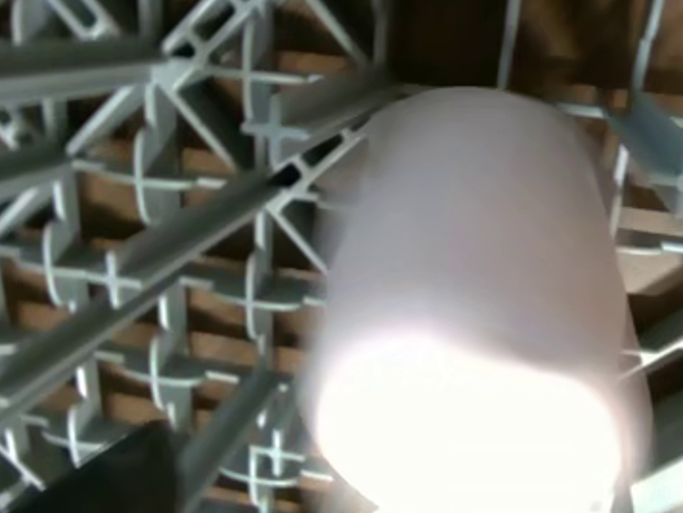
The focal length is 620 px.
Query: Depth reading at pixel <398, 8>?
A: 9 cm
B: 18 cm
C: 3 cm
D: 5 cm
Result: B
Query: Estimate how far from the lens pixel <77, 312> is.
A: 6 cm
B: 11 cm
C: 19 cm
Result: C
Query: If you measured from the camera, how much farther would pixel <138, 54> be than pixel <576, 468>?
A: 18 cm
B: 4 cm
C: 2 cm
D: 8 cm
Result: D
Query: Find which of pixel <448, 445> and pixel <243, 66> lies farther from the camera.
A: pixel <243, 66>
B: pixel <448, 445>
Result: A
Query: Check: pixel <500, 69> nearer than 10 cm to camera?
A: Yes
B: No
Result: B
